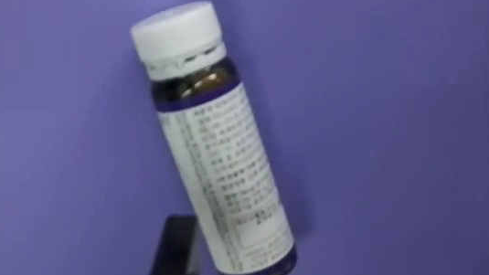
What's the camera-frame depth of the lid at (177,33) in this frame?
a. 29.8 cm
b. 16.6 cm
b.
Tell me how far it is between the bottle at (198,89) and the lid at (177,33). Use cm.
1.5 cm
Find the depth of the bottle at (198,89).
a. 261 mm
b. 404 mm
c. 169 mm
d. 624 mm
c.
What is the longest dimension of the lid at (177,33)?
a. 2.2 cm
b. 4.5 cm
a.
